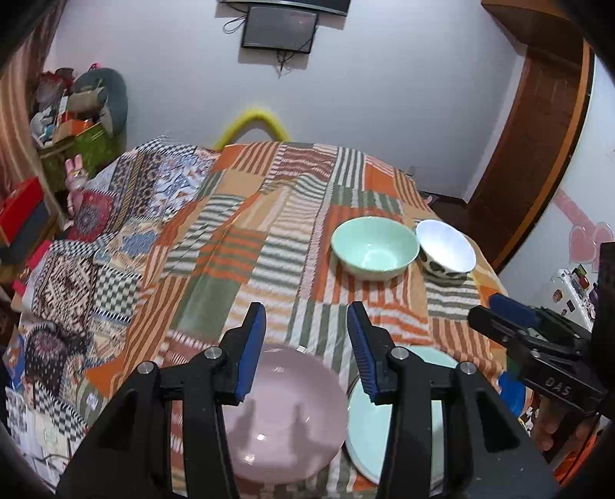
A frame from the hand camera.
> Report the point-to-point distance between the striped blanket @ 269,246 and the spot at 333,306. Use mm.
156
> is the striped blanket @ 269,246 more distant from the lens than the pink plate @ 285,415
Answer yes or no.
yes
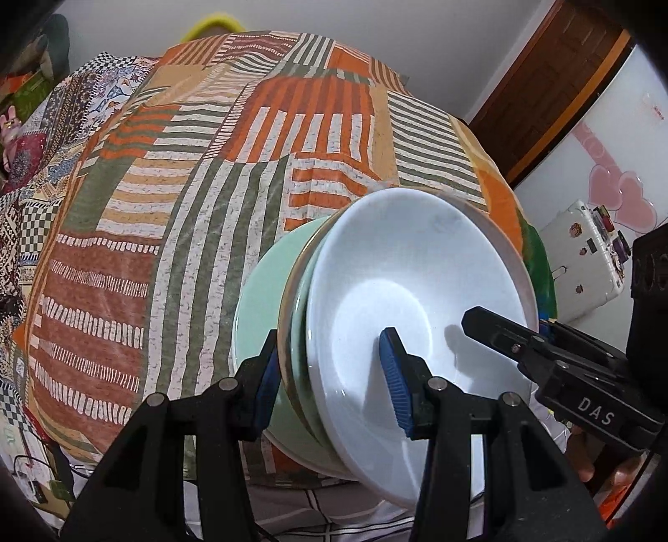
> Report the point-to-point distance between the patchwork-covered bed @ 250,175 and the spot at 481,165. Use mm.
341
> is the patchwork-covered bed @ 250,175 more distant from the lens than the white plate @ 400,300
Answer yes or no.
yes
